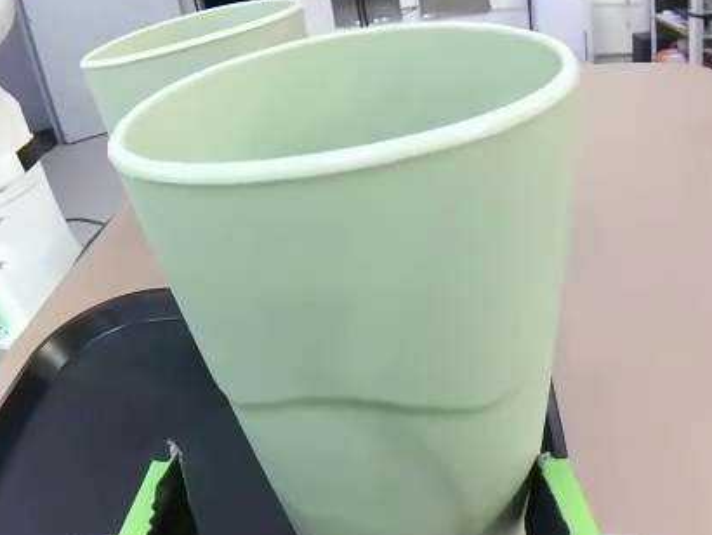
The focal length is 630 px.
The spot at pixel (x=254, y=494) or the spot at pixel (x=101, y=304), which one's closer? the spot at pixel (x=254, y=494)
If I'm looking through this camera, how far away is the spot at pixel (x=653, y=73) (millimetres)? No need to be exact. 610 mm
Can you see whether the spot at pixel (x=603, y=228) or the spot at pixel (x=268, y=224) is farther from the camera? the spot at pixel (x=603, y=228)
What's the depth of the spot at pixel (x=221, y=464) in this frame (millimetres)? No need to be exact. 244 mm
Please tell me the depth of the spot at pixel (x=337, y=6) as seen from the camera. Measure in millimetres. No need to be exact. 3595 mm
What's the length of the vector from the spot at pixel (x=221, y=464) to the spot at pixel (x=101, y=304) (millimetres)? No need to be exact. 152 mm
